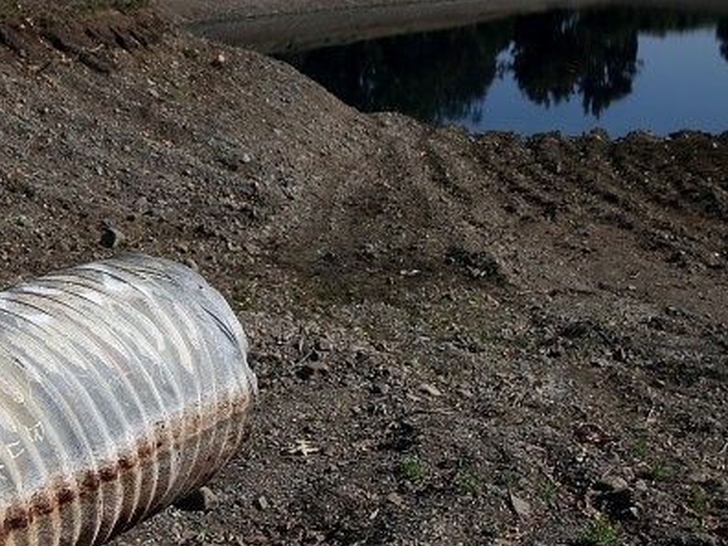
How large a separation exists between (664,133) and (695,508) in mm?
16893

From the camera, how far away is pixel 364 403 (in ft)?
24.1

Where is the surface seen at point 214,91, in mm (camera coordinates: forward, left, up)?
(15661, 1935, 2352)

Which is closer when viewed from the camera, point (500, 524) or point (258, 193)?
point (500, 524)

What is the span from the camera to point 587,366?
8.66 m

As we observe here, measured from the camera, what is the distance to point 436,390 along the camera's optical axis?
7757mm

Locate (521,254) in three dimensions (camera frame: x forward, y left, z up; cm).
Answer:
(1208, -146, 18)

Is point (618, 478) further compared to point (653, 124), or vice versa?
point (653, 124)

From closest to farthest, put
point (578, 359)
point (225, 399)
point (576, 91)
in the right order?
1. point (225, 399)
2. point (578, 359)
3. point (576, 91)

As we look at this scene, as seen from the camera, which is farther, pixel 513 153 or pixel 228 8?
pixel 228 8

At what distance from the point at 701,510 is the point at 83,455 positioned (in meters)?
3.28

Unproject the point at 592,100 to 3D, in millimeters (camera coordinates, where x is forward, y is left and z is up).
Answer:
(27613, -4828, 3736)

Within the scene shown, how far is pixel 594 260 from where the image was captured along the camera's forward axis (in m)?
12.4

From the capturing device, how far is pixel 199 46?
55.9 ft

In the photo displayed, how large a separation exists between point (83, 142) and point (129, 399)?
793 centimetres

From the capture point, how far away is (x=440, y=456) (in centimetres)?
660

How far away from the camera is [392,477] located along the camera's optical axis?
20.8 ft

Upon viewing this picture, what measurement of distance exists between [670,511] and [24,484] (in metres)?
3.44

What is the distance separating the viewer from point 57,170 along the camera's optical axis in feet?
37.3

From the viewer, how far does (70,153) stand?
11.8 metres

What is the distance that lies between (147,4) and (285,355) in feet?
33.6

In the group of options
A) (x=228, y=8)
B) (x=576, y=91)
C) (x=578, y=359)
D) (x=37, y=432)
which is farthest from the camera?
(x=228, y=8)

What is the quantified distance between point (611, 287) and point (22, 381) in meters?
7.87
